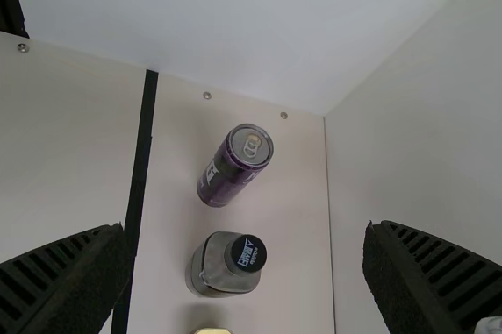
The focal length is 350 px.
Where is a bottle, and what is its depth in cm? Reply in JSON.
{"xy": [224, 266], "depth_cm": 35.0}
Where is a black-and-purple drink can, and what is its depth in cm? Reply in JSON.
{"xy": [246, 152], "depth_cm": 38.8}
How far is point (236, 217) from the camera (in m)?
0.524
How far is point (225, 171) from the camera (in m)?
0.411
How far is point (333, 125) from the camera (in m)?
0.625
